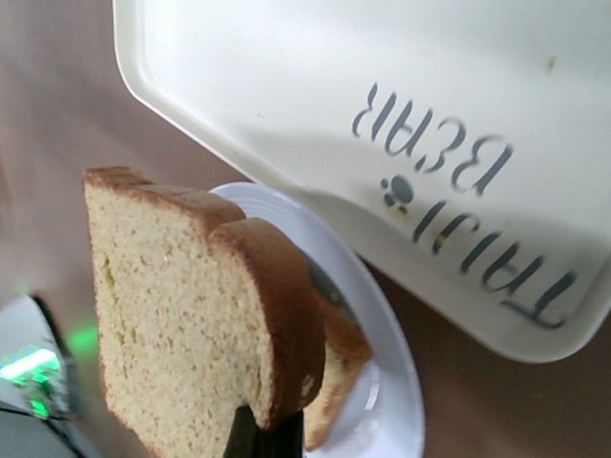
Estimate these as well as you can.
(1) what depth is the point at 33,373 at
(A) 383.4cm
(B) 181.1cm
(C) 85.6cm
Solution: C
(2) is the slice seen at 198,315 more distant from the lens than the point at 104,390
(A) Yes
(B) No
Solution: B
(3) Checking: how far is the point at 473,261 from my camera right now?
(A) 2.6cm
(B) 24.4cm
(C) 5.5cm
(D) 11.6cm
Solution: B
